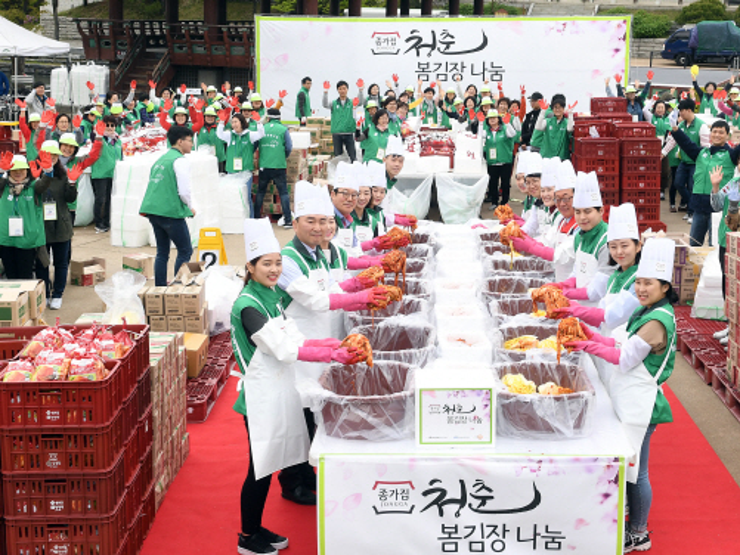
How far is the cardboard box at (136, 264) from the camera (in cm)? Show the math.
Opposite edges: (122, 265), (153, 265)
Physical size ≈ 35.2 cm
Size in pixels = 153 - 122 = 31 px
Focal length ≈ 970 px
Depth = focal length × physical size / size in pixels = 970 × 35.2 / 31 = 1101.4 cm
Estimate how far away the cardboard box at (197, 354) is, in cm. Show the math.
Opposite edges: (195, 332), (195, 377)
Physical size ≈ 37.1 cm
Size in pixels = 377 - 332 = 45 px
Depth = focal length × physical size / size in pixels = 970 × 37.1 / 45 = 799.7 cm
